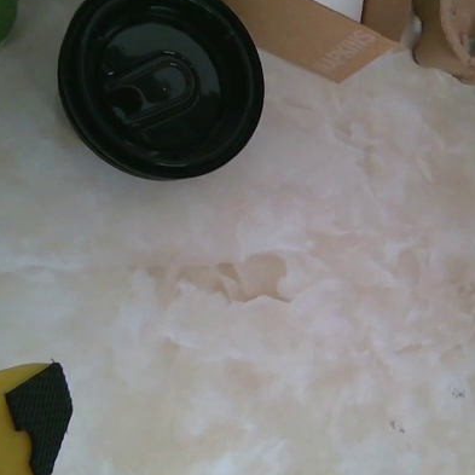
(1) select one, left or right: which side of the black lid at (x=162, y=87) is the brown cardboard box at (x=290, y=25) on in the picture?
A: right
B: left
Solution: A
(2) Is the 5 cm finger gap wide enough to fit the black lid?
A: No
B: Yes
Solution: A
